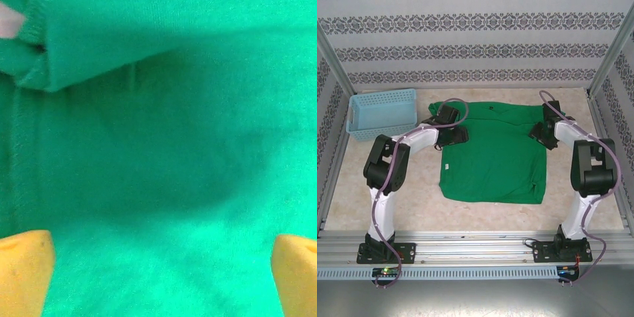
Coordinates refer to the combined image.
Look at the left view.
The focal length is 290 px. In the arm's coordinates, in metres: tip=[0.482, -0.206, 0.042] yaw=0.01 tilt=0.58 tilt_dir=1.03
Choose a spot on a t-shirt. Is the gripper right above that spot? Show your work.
T-shirt: at (210, 108)
Going straight down, the gripper lands at: (144, 228)
Error right in the image ≈ 0.027 m
Error up in the image ≈ 0.049 m
Image right, in the arm's axes = (cos(yaw), sin(yaw)) = (cos(0.01), sin(0.01)) = (1.000, 0.010)
Image up, in the arm's axes = (-sin(yaw), cos(yaw)) = (-0.010, 1.000)
Move = error right × image right + error up × image up = 0.027 × (1.000, 0.010) + 0.049 × (-0.010, 1.000) = (0.027, 0.049) m
New position = tip + move = (0.482, -0.206) + (0.027, 0.049) = (0.509, -0.157) m
Distance to move = √(0.027² + 0.049²) = 0.056 m
Lined up (within 0.02 m)? 0.056 ≥ 0.02, so no
